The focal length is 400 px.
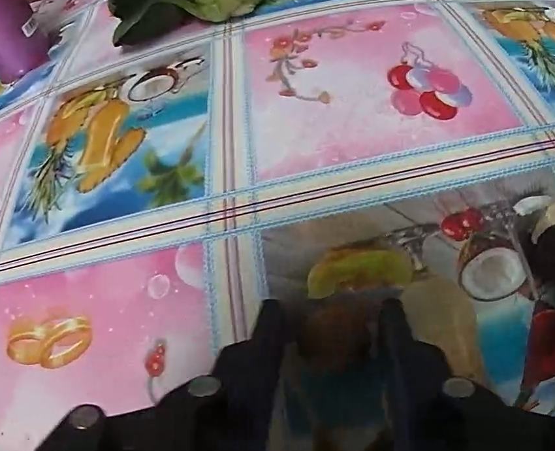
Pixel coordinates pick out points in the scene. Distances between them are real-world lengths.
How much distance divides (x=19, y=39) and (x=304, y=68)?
0.270 meters

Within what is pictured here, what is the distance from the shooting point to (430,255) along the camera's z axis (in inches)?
5.22

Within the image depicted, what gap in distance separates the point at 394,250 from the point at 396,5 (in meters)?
0.179

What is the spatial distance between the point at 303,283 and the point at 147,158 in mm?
103

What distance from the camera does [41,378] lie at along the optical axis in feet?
0.452

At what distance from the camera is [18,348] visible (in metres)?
0.148

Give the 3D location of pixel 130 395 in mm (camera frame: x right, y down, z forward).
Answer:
(-54, 60, 129)

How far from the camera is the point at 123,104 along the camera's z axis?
221 millimetres

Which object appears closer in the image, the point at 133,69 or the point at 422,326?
the point at 422,326

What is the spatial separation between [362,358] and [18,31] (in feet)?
1.203

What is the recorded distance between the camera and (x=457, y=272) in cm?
12.7

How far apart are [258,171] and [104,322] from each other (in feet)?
0.293

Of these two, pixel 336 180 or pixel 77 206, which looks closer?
pixel 336 180

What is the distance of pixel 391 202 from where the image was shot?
147mm

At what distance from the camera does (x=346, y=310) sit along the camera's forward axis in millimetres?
123

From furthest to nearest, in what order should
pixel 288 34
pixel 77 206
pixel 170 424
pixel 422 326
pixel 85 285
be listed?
pixel 288 34
pixel 77 206
pixel 85 285
pixel 422 326
pixel 170 424

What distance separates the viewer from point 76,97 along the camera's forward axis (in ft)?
0.788

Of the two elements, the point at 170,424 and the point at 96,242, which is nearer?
the point at 170,424

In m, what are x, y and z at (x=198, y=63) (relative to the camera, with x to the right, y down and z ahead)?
(-0.049, -0.096, 0.226)

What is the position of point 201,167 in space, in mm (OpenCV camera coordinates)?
(-34, -26, 177)

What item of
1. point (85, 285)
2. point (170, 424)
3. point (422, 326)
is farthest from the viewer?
point (85, 285)

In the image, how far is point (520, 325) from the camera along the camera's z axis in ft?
0.368

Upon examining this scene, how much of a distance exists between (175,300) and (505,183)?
0.445 ft
